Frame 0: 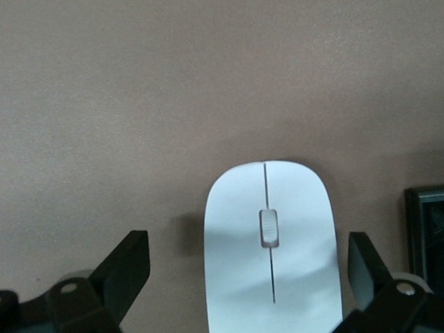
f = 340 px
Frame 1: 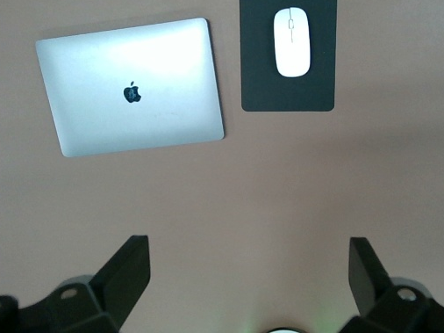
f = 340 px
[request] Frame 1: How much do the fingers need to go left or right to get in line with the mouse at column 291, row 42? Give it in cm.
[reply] right: 4.5 centimeters
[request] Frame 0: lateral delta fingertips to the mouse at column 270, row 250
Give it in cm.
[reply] right: 1.0 centimeters
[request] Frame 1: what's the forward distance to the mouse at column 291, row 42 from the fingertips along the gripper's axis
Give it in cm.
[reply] approximately 41.6 centimeters
